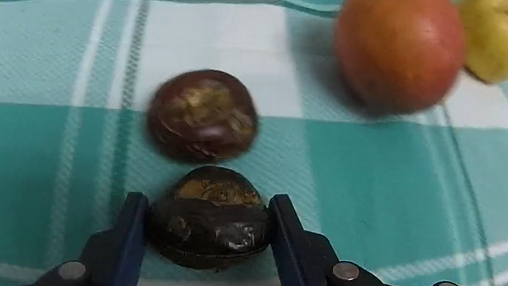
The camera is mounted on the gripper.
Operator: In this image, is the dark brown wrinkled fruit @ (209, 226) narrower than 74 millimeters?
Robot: yes
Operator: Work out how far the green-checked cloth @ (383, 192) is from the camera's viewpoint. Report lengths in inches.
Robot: roughly 5.5 inches
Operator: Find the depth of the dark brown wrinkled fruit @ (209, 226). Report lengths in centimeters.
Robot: roughly 9.9 centimeters
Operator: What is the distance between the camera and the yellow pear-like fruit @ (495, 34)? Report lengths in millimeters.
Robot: roughly 165 millimeters
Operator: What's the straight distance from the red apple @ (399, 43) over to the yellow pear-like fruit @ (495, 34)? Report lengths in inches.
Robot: roughly 4.6 inches
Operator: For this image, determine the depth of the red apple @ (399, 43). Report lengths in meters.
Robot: roughly 0.124 meters
